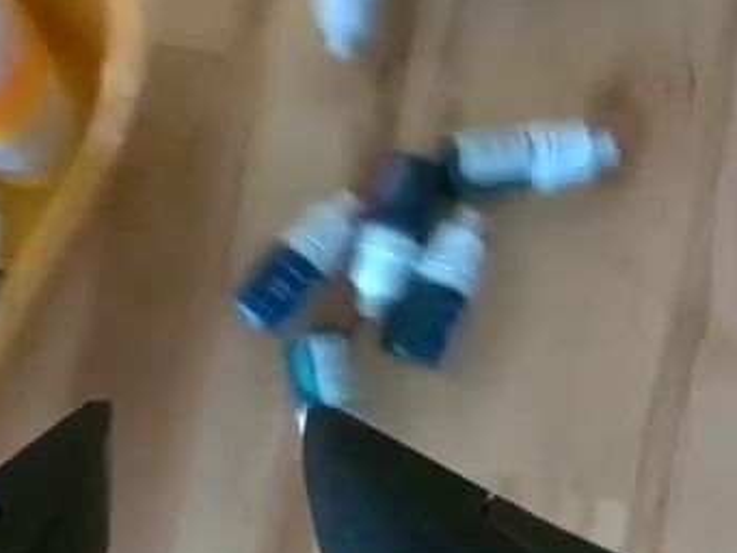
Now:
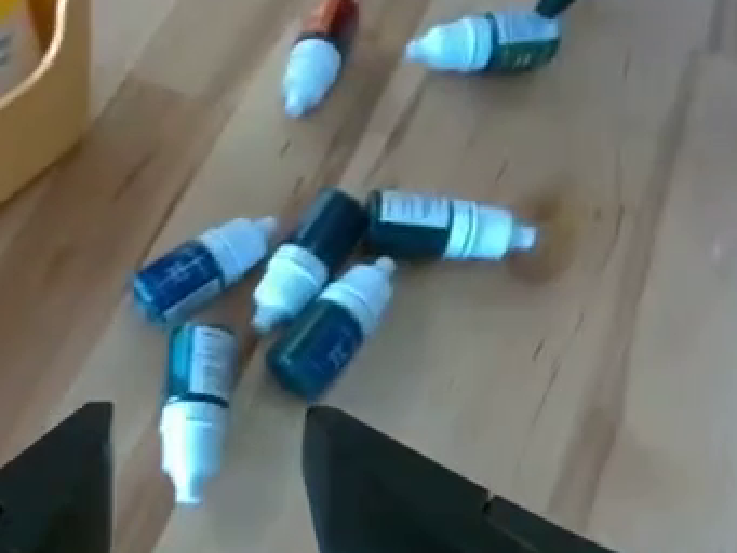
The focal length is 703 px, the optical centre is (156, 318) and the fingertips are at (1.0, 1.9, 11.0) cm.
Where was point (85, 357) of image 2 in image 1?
[203, 379]
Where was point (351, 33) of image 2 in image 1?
out of view
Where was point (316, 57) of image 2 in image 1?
out of view
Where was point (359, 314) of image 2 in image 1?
[460, 286]
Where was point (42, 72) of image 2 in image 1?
[97, 147]
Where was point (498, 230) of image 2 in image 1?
[578, 150]
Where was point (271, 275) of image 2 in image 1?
[366, 263]
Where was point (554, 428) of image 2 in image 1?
[649, 335]
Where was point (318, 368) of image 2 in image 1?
[431, 348]
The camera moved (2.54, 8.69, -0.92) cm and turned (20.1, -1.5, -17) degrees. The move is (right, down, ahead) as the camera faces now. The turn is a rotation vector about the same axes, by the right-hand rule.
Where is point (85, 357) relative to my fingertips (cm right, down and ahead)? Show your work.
In image 1: (203, 379)
Lens distortion: small
With the camera's turn undone = (203, 379) rotated by (-20.1, 1.5, 17) degrees = (166, 659)
Disparity in y = 659 - 357 = 302 px
Pixels from centre = 659 - 318 = 341 px
Depth = (focal length * move down - pixels from centre * move ahead) / disparity = (703 * 8.69 - 341 * (-0.92)) / 302 = (6109.07 - (-313.72)) / 302 = 6422.79 / 302 = 21.3 cm
Right of the camera = (x - centre x) * depth / focal length = (85 - 156) * 21.3 / 703 = -2.2 cm
Down from the camera = (y - centre y) * depth / focal length = (357 - 318) * 21.3 / 703 = 1.2 cm
From the fingertips = (right, down, depth) - fingertips = (-2.2, 1.2, 21.3) - (1.0, 1.9, 11.0) = (-3.2, -0.7, 10.3) cm
Would the fingertips close on that exact spot? no
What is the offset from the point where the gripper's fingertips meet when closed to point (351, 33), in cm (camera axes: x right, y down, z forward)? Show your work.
In image 1: out of view, so can't triangulate
Depth ~ 24.4 cm
Right of the camera = (x - centre x) * depth / focal length = (351 - 156) * 24.4 / 703 = 6.8 cm
Down from the camera = (y - centre y) * depth / focal length = (33 - 318) * 24.4 / 703 = -9.9 cm
From the fingertips = (right, down, depth) - fingertips = (6.8, -9.9, 24.4) - (1.0, 1.9, 11.0) = (5.8, -11.8, 13.4) cm
Would the fingertips close on that exact spot? no
